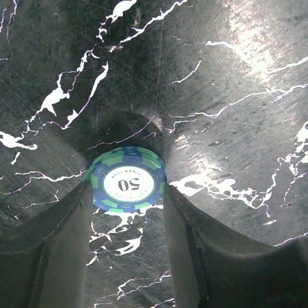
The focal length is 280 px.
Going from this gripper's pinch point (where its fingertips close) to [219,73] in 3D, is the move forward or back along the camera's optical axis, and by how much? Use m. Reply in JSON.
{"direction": "back", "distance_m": 0.021}

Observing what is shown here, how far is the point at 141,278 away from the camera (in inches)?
9.37

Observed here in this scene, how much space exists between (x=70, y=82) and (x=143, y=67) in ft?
0.114

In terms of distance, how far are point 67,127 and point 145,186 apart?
0.051 meters

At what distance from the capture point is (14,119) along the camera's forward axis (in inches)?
5.46

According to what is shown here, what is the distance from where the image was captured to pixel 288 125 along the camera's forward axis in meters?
0.145

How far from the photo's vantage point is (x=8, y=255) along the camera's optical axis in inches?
1.70

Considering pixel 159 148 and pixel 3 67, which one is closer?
pixel 3 67

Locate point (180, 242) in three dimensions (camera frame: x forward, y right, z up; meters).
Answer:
(0.094, 0.009, -0.030)

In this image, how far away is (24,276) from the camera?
0.051 m

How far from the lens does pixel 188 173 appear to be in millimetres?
164

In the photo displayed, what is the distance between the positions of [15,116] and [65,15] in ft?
0.191

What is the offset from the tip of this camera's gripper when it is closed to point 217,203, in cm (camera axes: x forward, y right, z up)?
(3.2, 5.4, -1.3)

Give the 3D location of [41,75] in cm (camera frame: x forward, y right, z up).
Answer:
(12.5, -5.2, 3.6)

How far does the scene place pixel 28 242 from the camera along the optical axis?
0.226 ft

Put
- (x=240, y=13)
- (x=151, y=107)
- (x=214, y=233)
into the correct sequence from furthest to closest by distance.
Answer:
(x=151, y=107) → (x=240, y=13) → (x=214, y=233)

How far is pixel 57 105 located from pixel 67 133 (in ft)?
0.056

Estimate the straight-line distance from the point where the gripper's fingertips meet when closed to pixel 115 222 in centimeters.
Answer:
5.4

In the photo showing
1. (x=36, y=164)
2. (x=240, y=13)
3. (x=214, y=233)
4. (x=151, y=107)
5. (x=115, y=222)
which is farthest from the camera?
(x=115, y=222)

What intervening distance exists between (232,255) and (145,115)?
3.92 inches

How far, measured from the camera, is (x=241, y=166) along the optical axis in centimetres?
16.1

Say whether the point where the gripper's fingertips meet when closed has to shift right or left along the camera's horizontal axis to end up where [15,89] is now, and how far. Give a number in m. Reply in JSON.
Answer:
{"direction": "left", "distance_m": 0.052}

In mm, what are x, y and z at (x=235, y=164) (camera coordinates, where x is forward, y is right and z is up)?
(160, 45, -6)

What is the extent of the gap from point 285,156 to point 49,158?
0.431 ft

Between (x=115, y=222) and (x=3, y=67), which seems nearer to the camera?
(x=3, y=67)

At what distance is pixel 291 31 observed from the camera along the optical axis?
0.383 ft

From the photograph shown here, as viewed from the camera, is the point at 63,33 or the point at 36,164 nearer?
the point at 63,33
